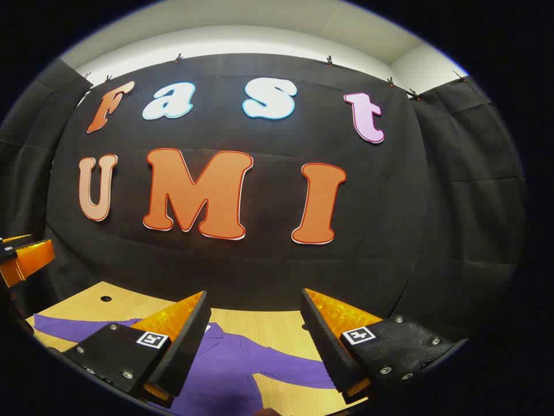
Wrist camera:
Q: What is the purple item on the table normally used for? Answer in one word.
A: Wearing
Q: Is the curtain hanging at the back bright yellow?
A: No, the curtain at the back is black.
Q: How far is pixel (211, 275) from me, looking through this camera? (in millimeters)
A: 603
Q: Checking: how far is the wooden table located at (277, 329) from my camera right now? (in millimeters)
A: 563
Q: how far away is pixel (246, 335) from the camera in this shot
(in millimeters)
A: 500
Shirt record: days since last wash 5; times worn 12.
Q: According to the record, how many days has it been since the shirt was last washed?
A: It has been 5 days since the shirt was last washed.
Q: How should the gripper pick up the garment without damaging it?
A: Pinch the fabric gently, without yanking.
